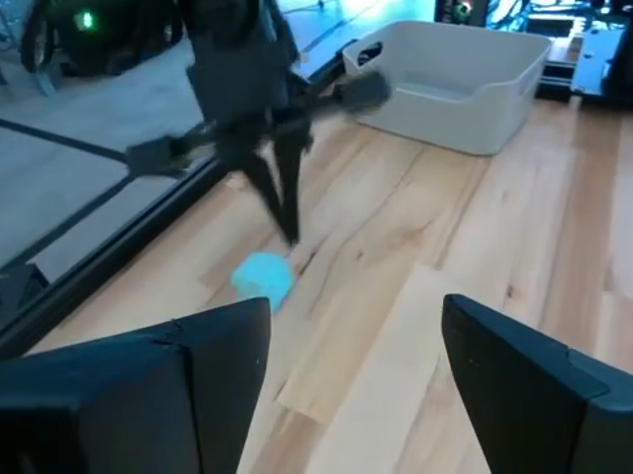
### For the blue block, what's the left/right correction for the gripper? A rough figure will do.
Should be 5 centimetres to the left.

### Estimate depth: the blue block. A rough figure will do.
Estimated at 33 centimetres.

